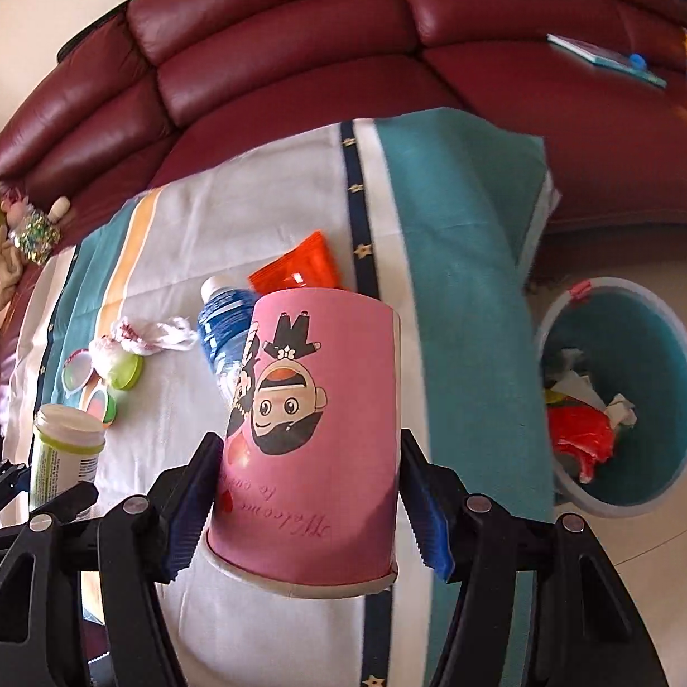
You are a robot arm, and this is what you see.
**Question:** In this picture, how far from the camera is the pink cup?
Options: 0.084 m | 0.165 m
**Answer:** 0.084 m

**Question:** Tell me if the pink cup would slide into a 0.076 m opening without touching the sides.
Options: No | Yes
**Answer:** Yes

